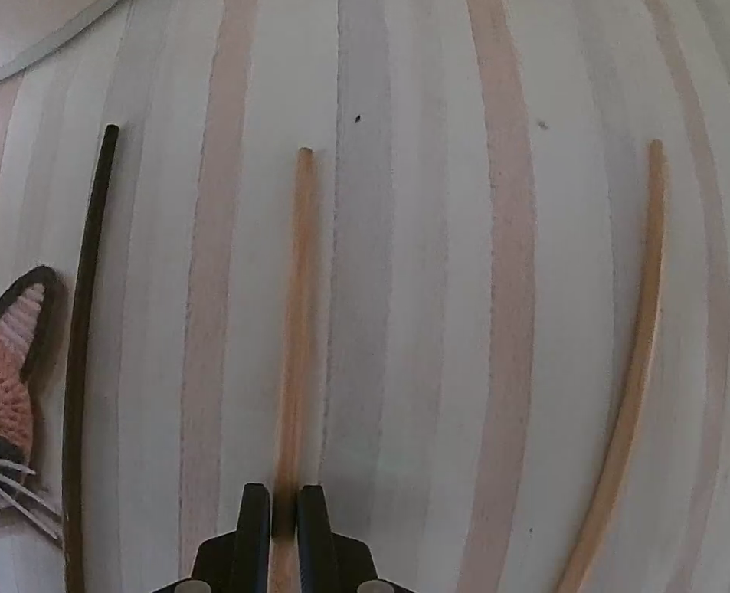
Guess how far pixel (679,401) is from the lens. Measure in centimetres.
12.9 cm
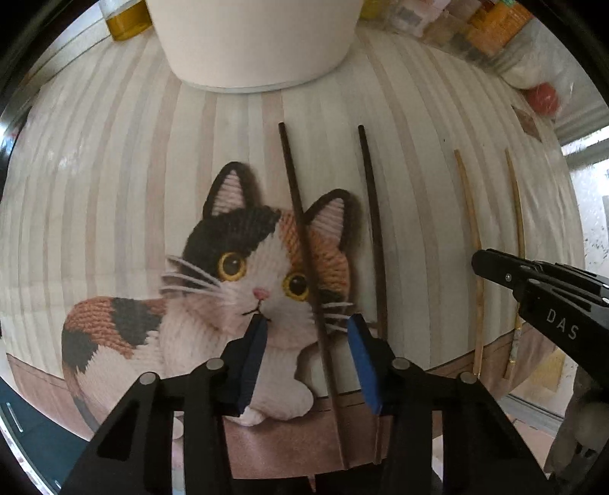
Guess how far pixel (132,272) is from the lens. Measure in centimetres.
12.0 cm
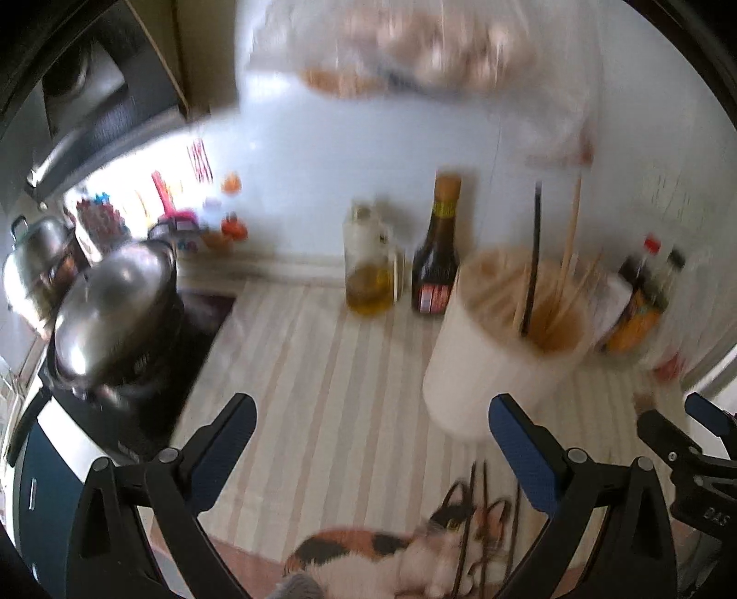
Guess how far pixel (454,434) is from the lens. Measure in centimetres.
34.6 cm
